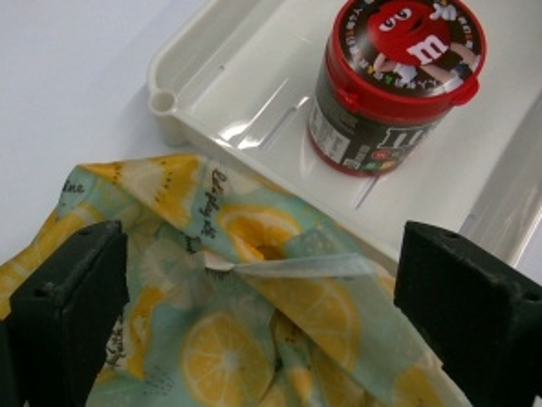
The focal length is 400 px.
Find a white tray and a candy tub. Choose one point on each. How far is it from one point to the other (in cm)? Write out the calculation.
White tray: pixel (242, 83), depth: about 26.0 cm
Candy tub: pixel (390, 87), depth: about 16.2 cm
Difference across the image: about 6.7 cm
Depth difference = 26.0 - 16.2 = 9.8 cm
Straight-line distance = sqrt(difference across the image^2 + depth difference^2) = sqrt(6.7^2 + 9.8^2) = 11.9 cm
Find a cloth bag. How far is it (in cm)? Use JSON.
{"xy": [242, 338], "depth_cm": 19.3}
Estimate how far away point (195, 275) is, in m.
0.212
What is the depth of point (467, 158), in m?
0.235
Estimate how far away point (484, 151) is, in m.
0.235
